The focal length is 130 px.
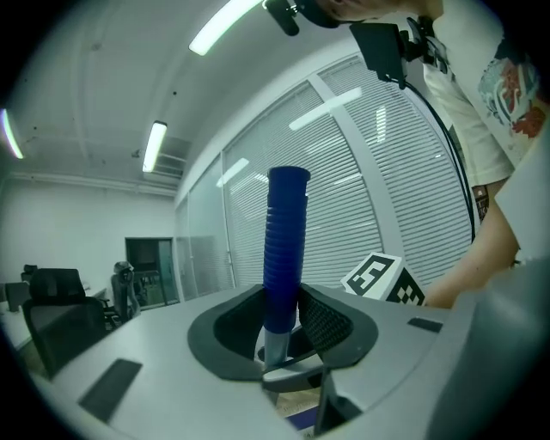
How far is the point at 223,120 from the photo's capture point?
150.8 centimetres

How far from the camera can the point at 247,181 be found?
1132 mm

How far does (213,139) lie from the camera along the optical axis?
1.631 meters

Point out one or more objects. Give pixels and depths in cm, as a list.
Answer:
- blue grip [284,244]: 8.1 cm

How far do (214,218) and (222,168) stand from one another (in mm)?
594

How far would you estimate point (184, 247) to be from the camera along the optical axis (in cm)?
221.3

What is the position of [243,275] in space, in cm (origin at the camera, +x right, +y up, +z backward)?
(-32.5, -49.9, -111.9)

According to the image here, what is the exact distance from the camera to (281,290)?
0.272ft

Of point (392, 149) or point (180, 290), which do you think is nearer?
point (392, 149)

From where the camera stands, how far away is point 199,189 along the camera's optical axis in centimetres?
179.5

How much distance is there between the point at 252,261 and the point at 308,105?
133.5 centimetres

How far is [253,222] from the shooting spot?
3.459 ft

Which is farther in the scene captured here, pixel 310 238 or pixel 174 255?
pixel 174 255

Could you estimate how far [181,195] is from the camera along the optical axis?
7.974 ft

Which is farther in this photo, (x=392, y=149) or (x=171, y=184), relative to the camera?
(x=171, y=184)

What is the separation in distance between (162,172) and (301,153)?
324.1 cm

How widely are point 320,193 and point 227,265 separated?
44.28 inches

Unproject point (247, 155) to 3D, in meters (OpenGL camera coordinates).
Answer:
(-0.298, 0.635, -1.148)
